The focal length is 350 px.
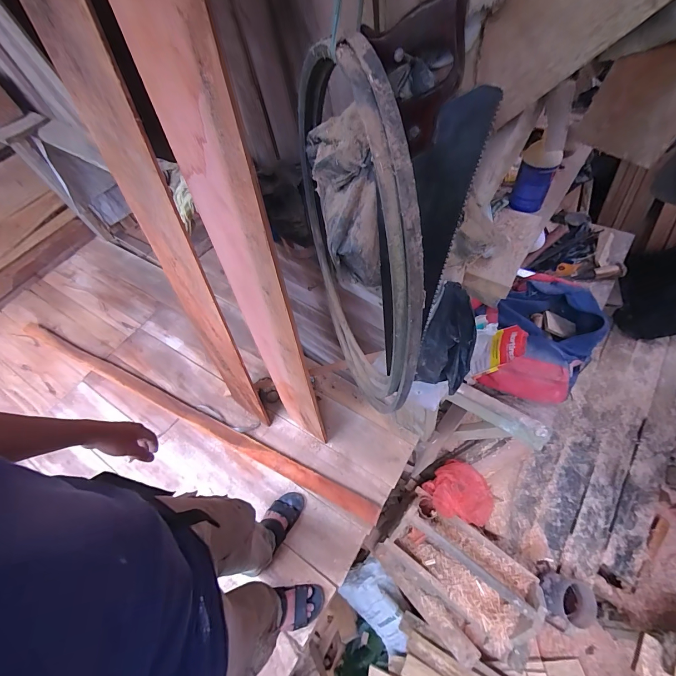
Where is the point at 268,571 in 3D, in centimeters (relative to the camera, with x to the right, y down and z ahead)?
(-22.9, 76.6, 114.5)

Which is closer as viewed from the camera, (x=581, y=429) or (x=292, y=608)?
(x=292, y=608)

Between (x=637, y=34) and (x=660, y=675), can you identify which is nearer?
(x=637, y=34)

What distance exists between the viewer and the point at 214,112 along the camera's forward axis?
1.493 feet

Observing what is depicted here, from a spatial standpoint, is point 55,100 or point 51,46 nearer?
point 51,46

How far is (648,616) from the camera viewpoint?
130.9cm

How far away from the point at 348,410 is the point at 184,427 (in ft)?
2.277

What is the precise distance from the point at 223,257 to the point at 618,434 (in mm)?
1890

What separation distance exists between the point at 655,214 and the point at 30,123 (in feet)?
9.792

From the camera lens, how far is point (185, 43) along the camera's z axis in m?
0.410

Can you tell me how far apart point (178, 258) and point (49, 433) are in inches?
17.69

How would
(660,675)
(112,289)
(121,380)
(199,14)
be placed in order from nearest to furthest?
(199,14)
(660,675)
(121,380)
(112,289)

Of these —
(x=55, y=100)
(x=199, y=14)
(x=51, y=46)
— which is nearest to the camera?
(x=199, y=14)

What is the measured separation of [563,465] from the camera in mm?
1581

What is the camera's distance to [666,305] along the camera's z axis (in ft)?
5.696

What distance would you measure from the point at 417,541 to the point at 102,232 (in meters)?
2.434

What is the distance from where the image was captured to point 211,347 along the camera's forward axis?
116.5cm

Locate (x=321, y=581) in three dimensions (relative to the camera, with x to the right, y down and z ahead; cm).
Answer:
(-5.3, 78.5, 112.4)

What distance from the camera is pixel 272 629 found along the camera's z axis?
2.181ft

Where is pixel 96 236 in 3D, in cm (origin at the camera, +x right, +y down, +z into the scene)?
(-152.8, -64.2, 220.5)

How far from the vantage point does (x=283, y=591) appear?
3.613 feet

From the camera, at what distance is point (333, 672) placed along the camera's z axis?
1904mm

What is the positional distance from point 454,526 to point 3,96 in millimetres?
2365
